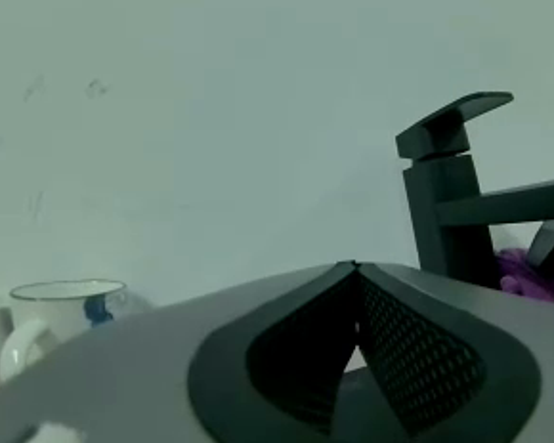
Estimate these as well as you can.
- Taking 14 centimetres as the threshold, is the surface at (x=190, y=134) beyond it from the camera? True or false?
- True.
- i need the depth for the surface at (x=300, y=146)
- About 23.8 centimetres.
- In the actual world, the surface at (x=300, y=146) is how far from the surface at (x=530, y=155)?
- About 27.0 centimetres.
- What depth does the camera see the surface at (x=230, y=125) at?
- About 23.6 centimetres.
